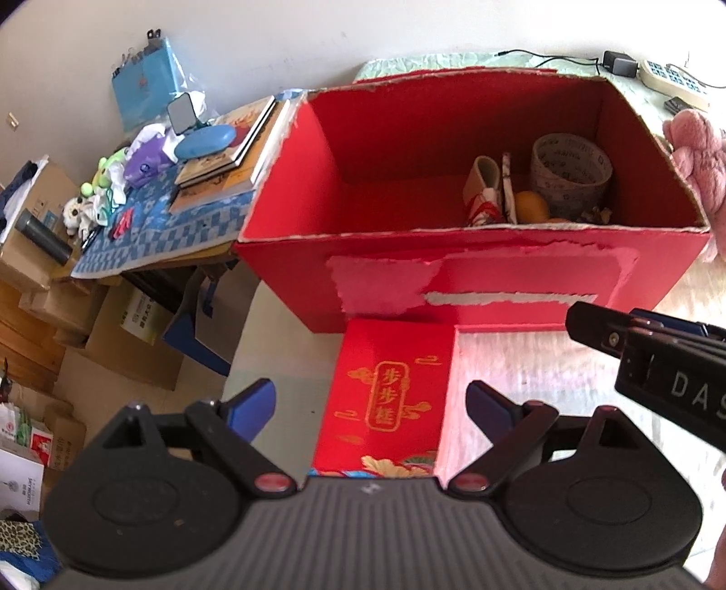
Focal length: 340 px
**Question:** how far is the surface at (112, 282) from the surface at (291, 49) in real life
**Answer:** Straight-line distance, the surface at (291, 49) to the surface at (112, 282): 81.5 centimetres.

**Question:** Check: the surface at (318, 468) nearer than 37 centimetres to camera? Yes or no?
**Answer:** Yes

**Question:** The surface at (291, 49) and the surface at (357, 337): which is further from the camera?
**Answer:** Checking the surface at (291, 49) against the surface at (357, 337), the farther from the camera turns out to be the surface at (291, 49).

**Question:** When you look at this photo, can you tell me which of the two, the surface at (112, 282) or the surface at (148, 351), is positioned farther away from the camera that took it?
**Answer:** Between the surface at (112, 282) and the surface at (148, 351), the more distant from the lens is the surface at (148, 351).

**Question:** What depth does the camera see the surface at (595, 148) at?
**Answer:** From the lens, the surface at (595, 148) is about 24.5 centimetres away.

